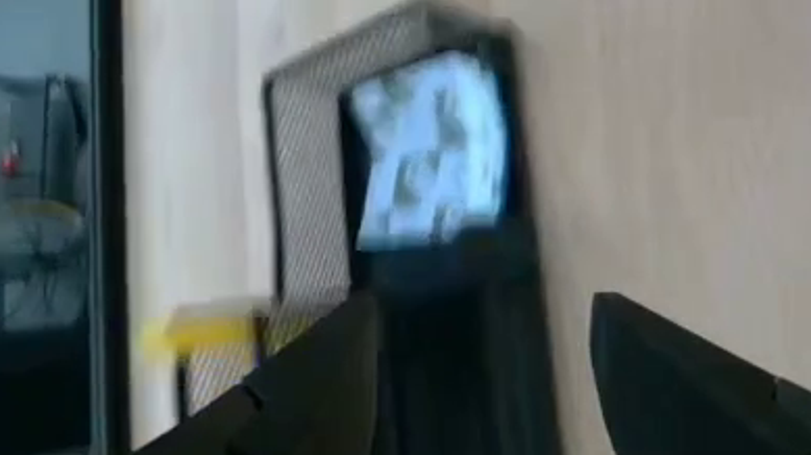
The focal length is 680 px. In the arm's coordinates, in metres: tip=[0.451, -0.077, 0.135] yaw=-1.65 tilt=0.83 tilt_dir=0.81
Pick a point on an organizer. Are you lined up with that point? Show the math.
Organizer: at (415, 286)
Going straight down, the gripper lands at: (732, 304)
Gap right in the picture ≈ -0.100 m
Gap up in the picture ≈ 0.006 m
Picture right, in the arm's axes = (cos(yaw), sin(yaw)) = (cos(-1.65), sin(-1.65)) = (-0.079, -0.997)
Picture up, in the arm's axes = (-sin(yaw), cos(yaw)) = (0.997, -0.079)
Move = gap right × picture right + gap up × picture up = -0.100 × (-0.079, -0.997) + 0.006 × (0.997, -0.079) = (0.014, 0.099) m
New position = tip + move = (0.451, -0.077) + (0.014, 0.099) = (0.465, 0.022) m
Length of the move = √(0.014² + 0.099²) = 0.100 m
Lined up (within 0.02 m)? 0.100 ≥ 0.02, so no
